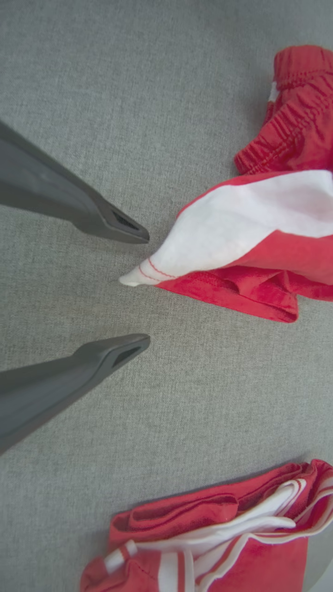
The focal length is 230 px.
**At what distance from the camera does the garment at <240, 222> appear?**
8.8 centimetres

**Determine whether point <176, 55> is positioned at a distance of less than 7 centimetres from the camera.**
no

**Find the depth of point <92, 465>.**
11.9 centimetres

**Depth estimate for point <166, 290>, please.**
13.3 centimetres

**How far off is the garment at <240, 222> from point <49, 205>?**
6.7 centimetres

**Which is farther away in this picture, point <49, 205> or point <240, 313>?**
point <240, 313>

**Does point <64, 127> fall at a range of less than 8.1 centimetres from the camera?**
no

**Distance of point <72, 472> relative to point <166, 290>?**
10.9 centimetres

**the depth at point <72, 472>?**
11.6 centimetres

